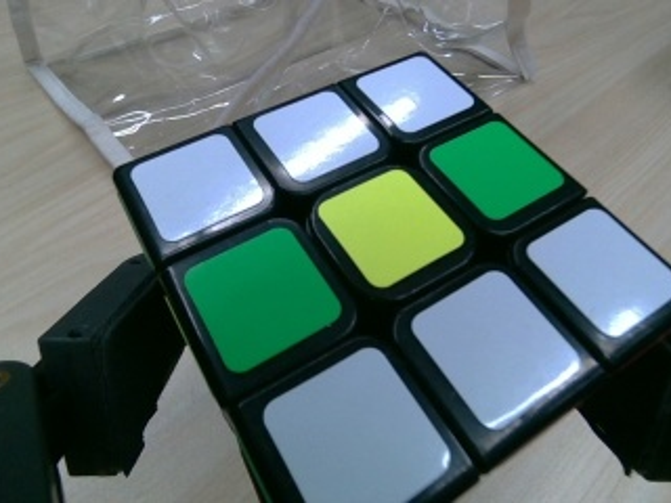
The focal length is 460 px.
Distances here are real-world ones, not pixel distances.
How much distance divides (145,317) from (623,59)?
15.17 inches

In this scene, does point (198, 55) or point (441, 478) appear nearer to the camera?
point (441, 478)

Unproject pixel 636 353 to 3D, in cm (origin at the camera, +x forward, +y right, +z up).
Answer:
(6.2, 4.0, -1.4)

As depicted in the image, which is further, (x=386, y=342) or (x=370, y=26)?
(x=370, y=26)

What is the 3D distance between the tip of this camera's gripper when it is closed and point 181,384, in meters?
0.09

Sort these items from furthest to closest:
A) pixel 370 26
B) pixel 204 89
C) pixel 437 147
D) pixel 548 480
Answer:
pixel 370 26 → pixel 204 89 → pixel 548 480 → pixel 437 147

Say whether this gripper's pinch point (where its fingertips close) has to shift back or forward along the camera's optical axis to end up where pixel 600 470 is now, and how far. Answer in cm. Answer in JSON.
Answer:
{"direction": "forward", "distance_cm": 4.2}

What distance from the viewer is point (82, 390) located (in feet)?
0.21

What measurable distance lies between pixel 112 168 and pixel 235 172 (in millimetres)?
185

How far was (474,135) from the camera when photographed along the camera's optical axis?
7.9cm

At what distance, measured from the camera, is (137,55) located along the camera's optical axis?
0.951 ft

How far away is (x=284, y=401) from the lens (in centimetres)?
5.5

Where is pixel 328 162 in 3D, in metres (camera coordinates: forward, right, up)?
(0.075, -0.001, 0.015)

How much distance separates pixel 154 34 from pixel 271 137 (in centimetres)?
29.1

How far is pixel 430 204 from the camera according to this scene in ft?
0.23

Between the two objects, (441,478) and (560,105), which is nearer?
(441,478)

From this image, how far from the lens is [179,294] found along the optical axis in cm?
6.2

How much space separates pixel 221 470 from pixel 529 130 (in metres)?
0.24

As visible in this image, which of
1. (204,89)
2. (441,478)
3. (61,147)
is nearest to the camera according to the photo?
(441,478)

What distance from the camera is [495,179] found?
74 mm

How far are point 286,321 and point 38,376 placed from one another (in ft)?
0.12

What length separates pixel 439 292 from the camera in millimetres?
64

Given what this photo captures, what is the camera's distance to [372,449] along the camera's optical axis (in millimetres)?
53

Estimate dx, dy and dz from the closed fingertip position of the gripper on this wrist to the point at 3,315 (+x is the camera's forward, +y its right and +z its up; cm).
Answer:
(6.0, -13.8, -1.9)

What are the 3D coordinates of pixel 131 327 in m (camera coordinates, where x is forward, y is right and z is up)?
(0.071, -0.033, -0.012)

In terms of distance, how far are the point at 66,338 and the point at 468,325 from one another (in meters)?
0.06

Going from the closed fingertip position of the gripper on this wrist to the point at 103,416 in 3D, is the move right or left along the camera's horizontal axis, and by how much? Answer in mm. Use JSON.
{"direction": "left", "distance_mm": 41}
